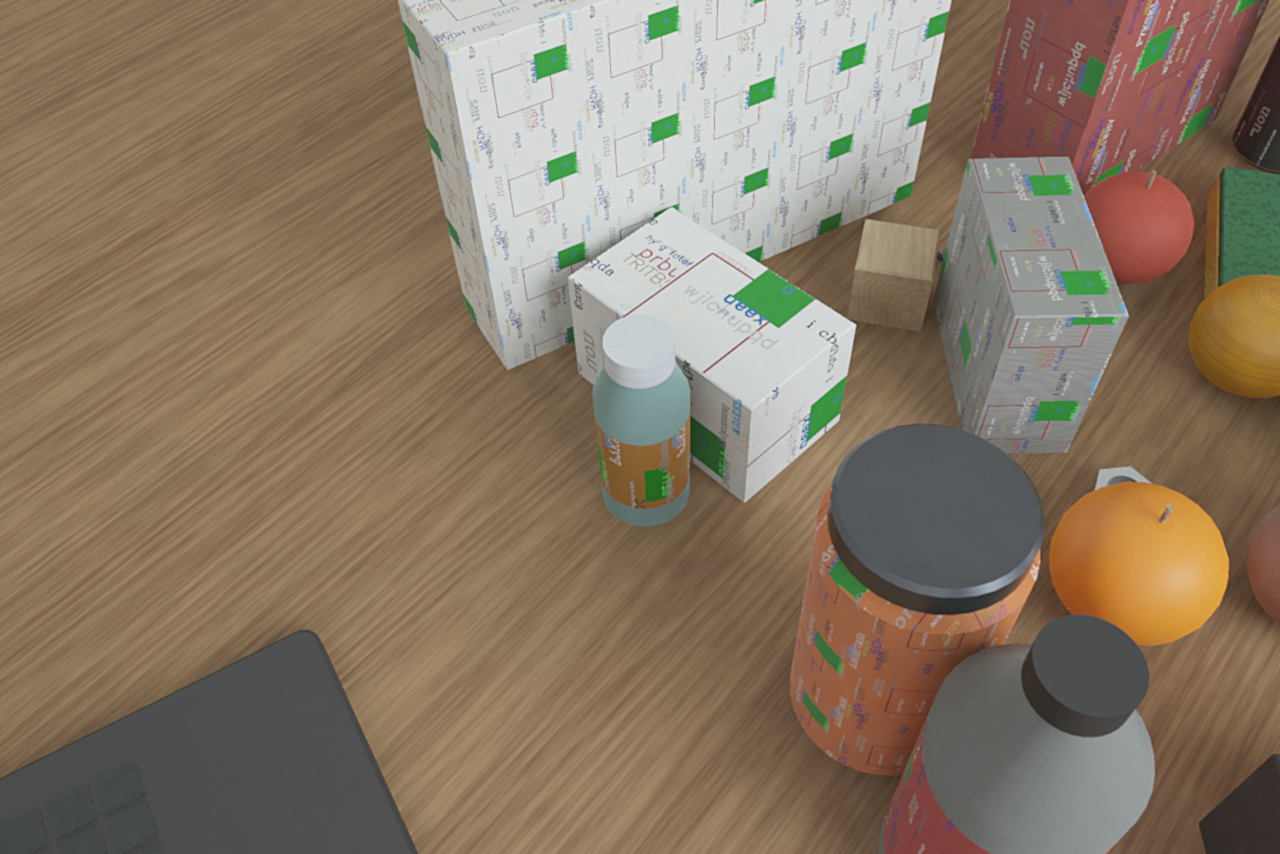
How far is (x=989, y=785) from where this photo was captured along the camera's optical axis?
31.4 centimetres

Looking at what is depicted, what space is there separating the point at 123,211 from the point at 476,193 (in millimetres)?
312

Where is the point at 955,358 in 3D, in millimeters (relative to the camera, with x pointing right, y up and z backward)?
(163, 35, -565)

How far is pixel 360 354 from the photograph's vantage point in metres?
0.601

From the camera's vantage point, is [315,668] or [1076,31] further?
[1076,31]

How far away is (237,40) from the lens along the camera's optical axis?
79.9 cm

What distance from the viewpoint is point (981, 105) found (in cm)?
72.2

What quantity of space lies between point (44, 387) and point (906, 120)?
0.497 meters

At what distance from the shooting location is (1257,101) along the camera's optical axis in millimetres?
653

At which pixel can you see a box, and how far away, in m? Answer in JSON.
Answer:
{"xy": [726, 344], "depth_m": 0.499}

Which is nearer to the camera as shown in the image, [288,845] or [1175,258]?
[288,845]

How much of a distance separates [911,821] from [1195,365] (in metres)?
0.334

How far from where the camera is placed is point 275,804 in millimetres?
434

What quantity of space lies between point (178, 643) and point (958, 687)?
345 millimetres

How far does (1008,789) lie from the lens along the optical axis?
311mm

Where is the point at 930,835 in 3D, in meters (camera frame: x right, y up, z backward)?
(0.094, -0.132, -0.354)

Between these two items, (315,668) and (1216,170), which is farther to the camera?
(1216,170)

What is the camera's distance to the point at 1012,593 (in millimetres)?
350
